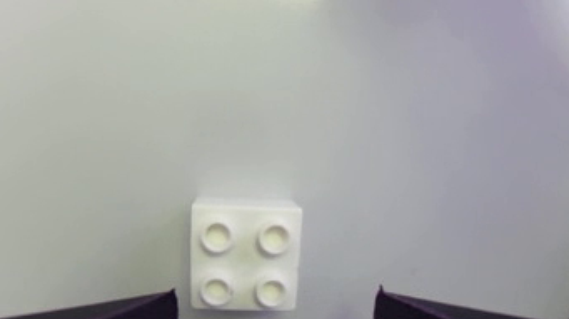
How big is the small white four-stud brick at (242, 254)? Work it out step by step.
Real span ~ 3.5 cm
Endpoints: (190, 252), (299, 257)
Span in the image = sqrt((299 - 190)**2 + (257 - 252)**2) = 109 px
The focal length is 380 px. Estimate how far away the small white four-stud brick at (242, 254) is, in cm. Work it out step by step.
Depth = focal length * real span / span in the image = 380 * 3.5 / 109 = 12.2 cm
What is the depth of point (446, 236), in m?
0.134
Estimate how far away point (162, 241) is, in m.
0.124
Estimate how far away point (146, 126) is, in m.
0.118
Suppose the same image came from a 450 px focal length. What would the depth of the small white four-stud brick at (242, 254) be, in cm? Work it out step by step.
Depth = focal length * real span / span in the image = 450 * 3.5 / 109 = 14.4 cm
